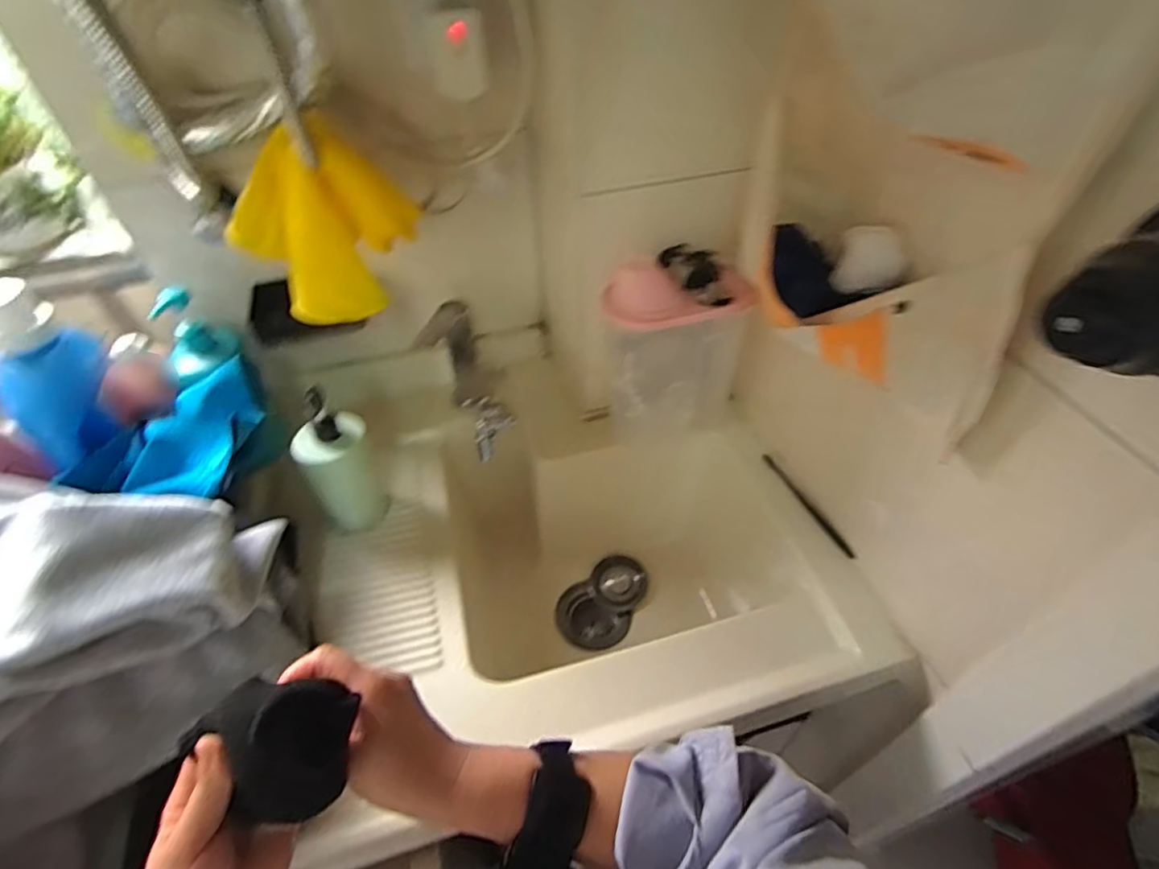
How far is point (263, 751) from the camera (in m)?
0.295
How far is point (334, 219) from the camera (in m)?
0.526
